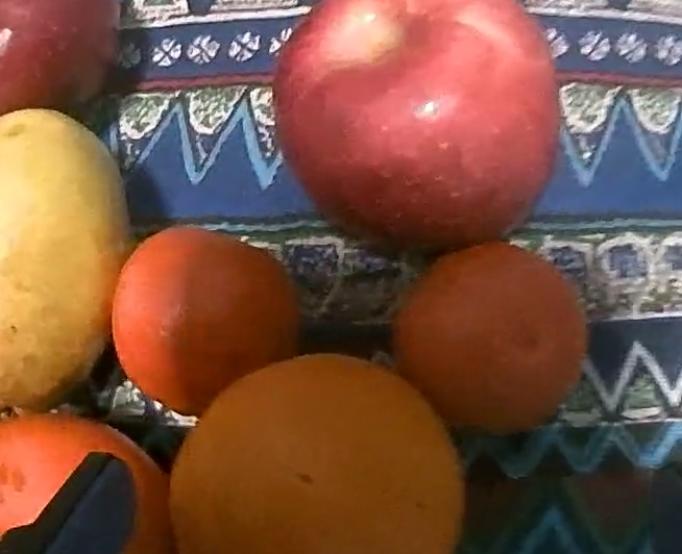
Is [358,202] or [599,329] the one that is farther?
[599,329]

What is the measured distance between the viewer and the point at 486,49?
12.6 centimetres

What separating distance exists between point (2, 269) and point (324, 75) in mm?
84

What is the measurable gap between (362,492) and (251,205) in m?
0.104

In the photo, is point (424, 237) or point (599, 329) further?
point (599, 329)

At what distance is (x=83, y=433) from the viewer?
133mm

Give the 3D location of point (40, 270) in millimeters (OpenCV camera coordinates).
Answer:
(-67, -2, 132)

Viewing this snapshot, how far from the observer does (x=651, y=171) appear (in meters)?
0.180

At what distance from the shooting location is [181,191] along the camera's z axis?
0.194m

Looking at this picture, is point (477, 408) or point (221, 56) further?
point (221, 56)

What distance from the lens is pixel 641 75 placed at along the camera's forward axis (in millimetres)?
188

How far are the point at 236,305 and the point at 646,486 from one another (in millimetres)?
116

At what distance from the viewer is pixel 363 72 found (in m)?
0.134

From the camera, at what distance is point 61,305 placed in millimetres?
136

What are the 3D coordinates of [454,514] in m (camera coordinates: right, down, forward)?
(0.022, 0.048, 0.122)

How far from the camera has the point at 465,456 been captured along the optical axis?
0.161 m

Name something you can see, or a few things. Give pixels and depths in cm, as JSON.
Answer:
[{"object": "large round orange", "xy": [317, 500], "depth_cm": 10.9}]

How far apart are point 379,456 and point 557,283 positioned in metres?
0.055
